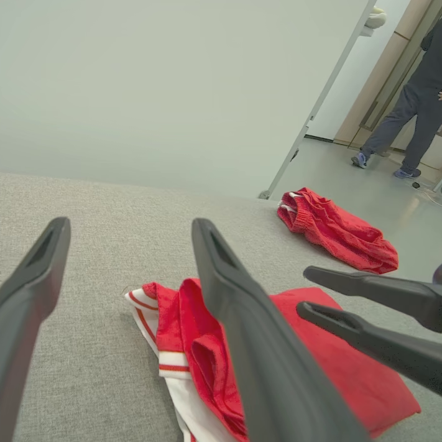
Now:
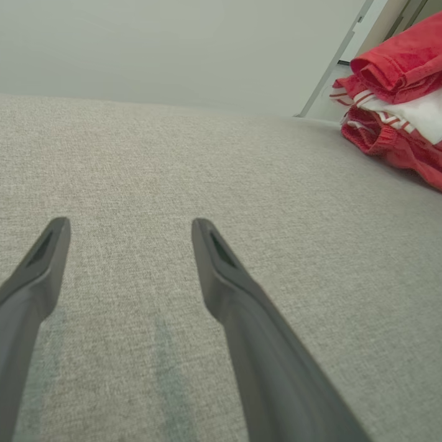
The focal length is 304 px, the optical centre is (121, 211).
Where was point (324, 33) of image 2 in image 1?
[282, 128]
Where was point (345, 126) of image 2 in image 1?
[280, 208]
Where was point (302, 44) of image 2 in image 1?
[264, 136]
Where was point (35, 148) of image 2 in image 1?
[40, 221]
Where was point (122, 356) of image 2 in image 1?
[79, 347]
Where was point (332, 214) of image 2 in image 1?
hidden
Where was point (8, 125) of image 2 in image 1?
[23, 203]
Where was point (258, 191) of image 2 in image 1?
[189, 257]
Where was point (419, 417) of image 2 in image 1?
hidden
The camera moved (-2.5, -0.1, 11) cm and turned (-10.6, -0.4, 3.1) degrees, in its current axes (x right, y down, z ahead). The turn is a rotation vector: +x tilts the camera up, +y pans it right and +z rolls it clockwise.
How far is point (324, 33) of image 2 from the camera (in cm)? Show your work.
Same point in image 1: (282, 128)
Lens distortion: too large to triangulate
Estimated depth ≈ 68.9 cm
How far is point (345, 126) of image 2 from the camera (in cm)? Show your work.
Same point in image 1: (280, 208)
Lens distortion: too large to triangulate
Estimated depth ≈ 39.8 cm
